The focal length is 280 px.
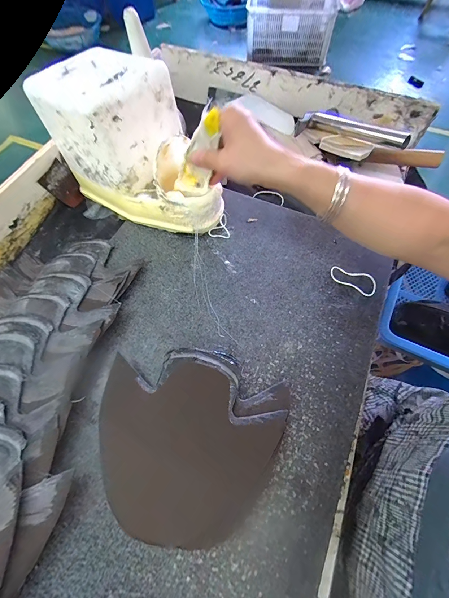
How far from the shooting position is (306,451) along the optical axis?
29.3 centimetres

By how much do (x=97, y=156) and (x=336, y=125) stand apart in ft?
1.27

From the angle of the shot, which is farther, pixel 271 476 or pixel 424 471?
pixel 271 476

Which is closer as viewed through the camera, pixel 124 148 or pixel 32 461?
pixel 32 461

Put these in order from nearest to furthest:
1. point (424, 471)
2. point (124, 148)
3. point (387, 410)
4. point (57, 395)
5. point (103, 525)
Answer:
point (424, 471)
point (103, 525)
point (57, 395)
point (124, 148)
point (387, 410)

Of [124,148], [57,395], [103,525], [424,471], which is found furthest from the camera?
[124,148]

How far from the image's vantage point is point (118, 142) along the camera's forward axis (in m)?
0.35

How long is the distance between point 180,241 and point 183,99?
0.41 metres

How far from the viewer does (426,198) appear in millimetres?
288

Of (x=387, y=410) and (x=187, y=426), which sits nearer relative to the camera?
(x=187, y=426)

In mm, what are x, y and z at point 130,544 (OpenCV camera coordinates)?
(-89, 232, 262)

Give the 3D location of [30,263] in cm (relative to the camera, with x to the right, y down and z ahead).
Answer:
(-29.8, -5.5, 42.8)

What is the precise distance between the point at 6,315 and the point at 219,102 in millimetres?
531

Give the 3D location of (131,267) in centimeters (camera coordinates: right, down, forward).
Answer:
(-13.1, -4.4, 38.9)

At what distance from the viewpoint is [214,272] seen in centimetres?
39.8

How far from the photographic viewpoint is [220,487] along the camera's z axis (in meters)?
0.28

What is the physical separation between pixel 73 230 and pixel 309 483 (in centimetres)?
49.5

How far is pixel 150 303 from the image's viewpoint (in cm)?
37.8

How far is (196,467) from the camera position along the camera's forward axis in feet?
0.92

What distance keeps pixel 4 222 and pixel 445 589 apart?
59.7cm

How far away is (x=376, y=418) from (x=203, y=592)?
289mm

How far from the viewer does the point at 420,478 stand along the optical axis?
0.754 ft

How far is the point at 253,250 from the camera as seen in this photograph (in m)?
0.41
